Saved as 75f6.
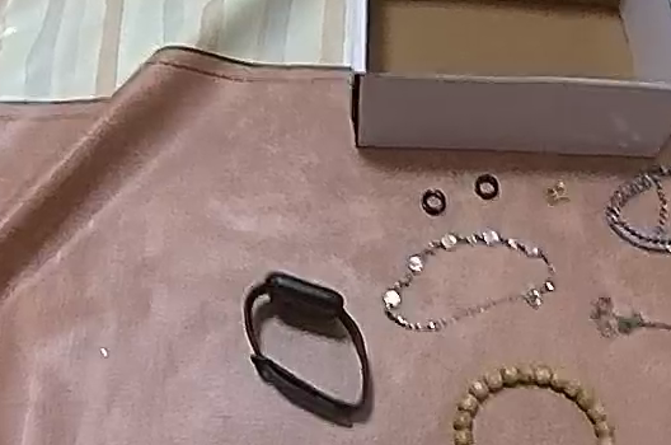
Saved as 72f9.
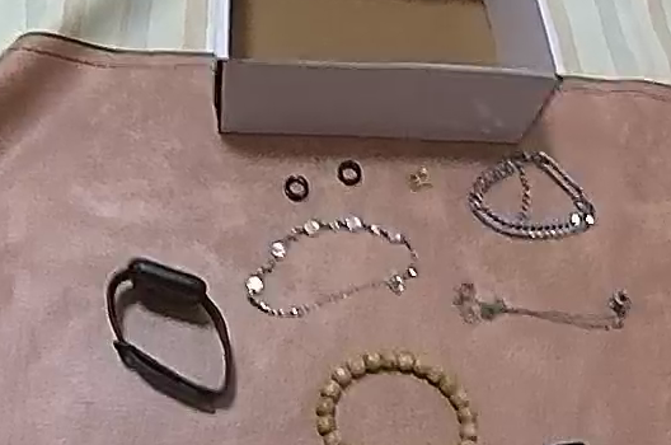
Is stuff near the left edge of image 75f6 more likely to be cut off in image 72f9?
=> yes
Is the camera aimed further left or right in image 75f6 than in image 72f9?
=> left
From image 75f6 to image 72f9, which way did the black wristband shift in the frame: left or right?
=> left
